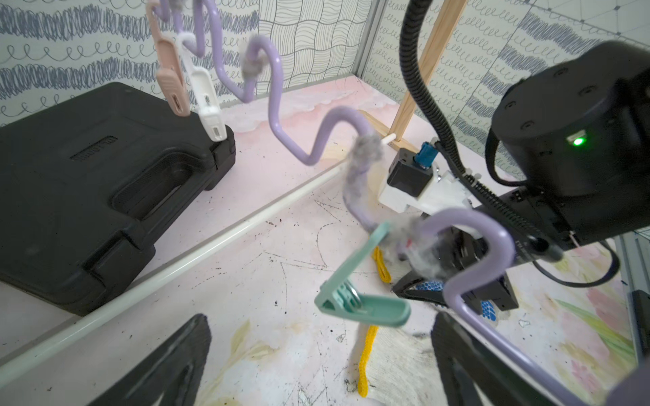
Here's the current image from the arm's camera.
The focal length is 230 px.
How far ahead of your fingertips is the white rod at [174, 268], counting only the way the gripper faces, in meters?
Still 0.106m.

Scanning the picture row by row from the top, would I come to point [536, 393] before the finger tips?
No.

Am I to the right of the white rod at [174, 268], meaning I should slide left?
Yes

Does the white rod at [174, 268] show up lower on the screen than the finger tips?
No.

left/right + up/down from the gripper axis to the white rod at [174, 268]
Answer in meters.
The gripper should go 0.141m left and 0.069m down.

